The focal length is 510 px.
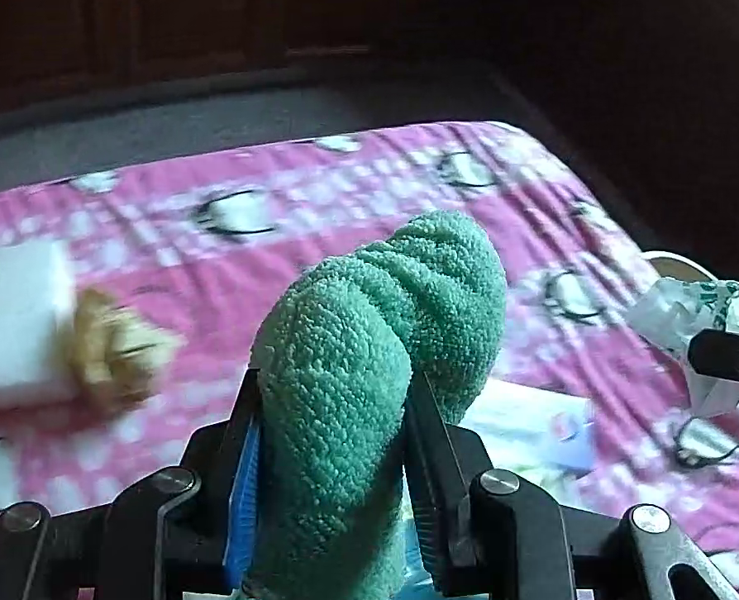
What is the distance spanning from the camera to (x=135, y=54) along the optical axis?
1033mm

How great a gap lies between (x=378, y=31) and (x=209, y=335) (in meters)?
1.30

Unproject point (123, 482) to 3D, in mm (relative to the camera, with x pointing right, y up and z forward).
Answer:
(-116, -90, 215)

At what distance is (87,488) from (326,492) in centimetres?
17.7

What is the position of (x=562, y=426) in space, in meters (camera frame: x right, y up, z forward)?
(0.108, -0.071, 0.265)

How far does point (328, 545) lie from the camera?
96 millimetres

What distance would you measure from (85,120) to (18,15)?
13.61 inches

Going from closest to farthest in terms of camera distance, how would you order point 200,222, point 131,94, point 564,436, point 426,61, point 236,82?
point 564,436, point 200,222, point 131,94, point 236,82, point 426,61

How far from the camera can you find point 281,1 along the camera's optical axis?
1102mm

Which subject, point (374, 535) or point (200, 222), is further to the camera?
point (200, 222)

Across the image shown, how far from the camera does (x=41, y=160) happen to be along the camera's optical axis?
979 millimetres

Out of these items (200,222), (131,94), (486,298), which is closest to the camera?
(486,298)

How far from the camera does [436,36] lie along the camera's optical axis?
1410 millimetres

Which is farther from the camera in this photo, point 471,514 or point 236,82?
point 236,82

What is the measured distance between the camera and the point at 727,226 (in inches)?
40.55

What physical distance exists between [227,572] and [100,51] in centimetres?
125.6

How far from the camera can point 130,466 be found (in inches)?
8.67

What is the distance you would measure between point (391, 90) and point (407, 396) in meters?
1.49

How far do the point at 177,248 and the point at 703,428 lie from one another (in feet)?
1.23

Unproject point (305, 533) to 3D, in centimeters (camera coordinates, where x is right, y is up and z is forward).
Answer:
(-1.2, -4.7, 9.5)

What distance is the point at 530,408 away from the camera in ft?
0.87

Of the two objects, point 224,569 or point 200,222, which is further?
point 200,222

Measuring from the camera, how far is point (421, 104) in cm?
143.5
